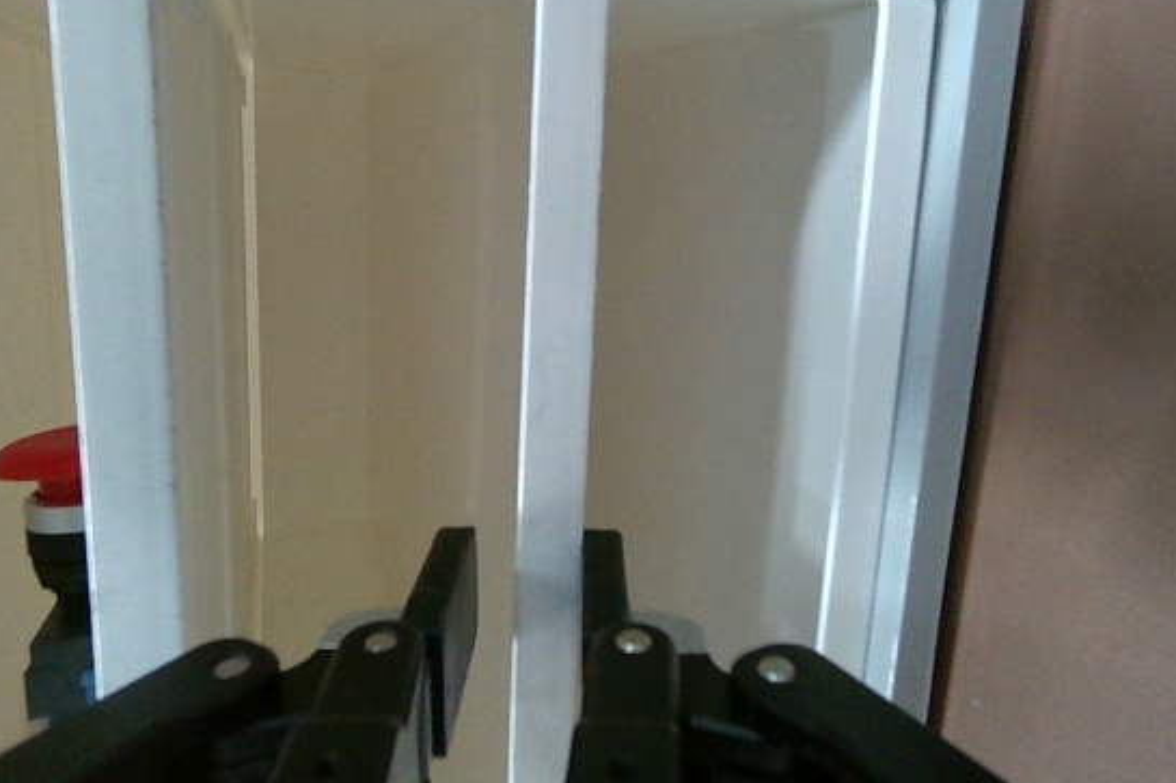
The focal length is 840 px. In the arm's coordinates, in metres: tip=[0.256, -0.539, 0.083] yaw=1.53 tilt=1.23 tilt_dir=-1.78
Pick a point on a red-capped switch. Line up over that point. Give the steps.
Red-capped switch: pixel (35, 462)
Going straight down, the gripper lands at: (795, 572)
Gap right in the picture ≈ -0.029 m
Gap up in the picture ≈ 0.031 m
Picture right, in the arm's axes = (cos(yaw), sin(yaw)) = (cos(1.53), sin(1.53)) = (0.041, 0.999)
Picture up, in the arm's axes = (-sin(yaw), cos(yaw)) = (-0.999, 0.041)
Move = gap right * picture right + gap up * picture up = -0.029 * (0.041, 0.999) + 0.031 * (-0.999, 0.041) = (-0.032, -0.028) m
Target = tip + move = (0.256, -0.539) + (-0.032, -0.028) = (0.224, -0.567) m
Distance to move = sqrt((-0.032)^2 + (-0.028)^2) = 0.043 m
Already lined up (within 0.02 m)? 0.043 >= 0.02, so no
